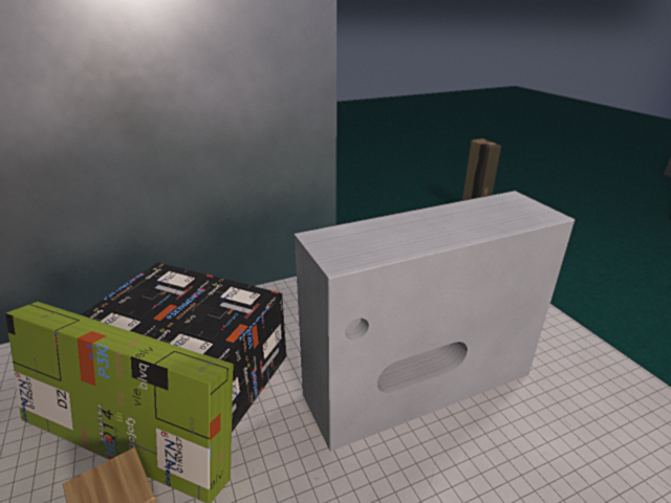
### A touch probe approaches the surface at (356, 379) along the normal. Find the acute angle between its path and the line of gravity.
Around 90 deg.

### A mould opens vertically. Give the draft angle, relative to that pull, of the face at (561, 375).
Around 90 deg.

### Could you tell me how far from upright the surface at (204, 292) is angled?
Around 90 deg.

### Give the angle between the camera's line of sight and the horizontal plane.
Around 30 deg.

